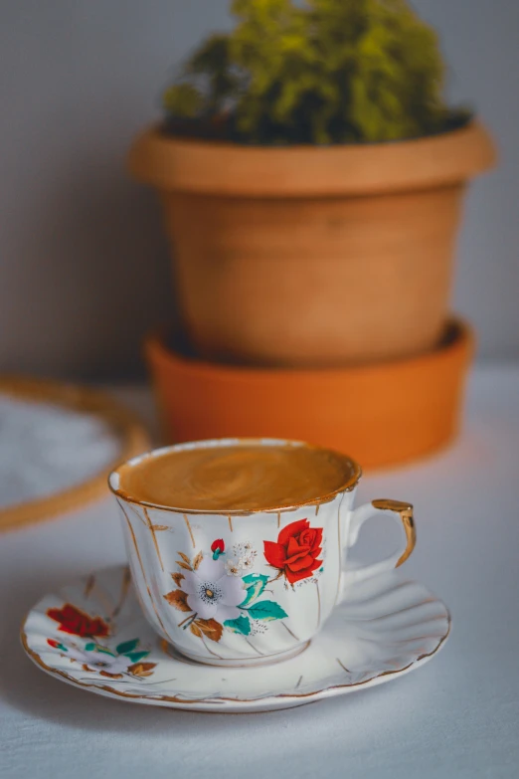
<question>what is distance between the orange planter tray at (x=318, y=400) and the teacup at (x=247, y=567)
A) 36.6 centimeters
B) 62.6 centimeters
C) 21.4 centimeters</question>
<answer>C) 21.4 centimeters</answer>
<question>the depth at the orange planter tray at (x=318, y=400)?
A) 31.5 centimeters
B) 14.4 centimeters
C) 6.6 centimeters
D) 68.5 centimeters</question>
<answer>D) 68.5 centimeters</answer>
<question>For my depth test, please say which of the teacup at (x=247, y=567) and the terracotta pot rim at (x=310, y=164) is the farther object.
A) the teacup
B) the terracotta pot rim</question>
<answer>B) the terracotta pot rim</answer>
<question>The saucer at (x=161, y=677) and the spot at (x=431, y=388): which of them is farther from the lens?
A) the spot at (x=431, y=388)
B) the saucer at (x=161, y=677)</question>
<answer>A) the spot at (x=431, y=388)</answer>
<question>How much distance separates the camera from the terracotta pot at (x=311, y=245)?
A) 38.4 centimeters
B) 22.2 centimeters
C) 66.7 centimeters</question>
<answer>C) 66.7 centimeters</answer>
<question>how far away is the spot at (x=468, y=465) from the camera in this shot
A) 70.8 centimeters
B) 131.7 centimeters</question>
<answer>A) 70.8 centimeters</answer>
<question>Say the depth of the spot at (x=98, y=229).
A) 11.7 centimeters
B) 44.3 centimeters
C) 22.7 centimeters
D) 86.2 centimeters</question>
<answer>D) 86.2 centimeters</answer>
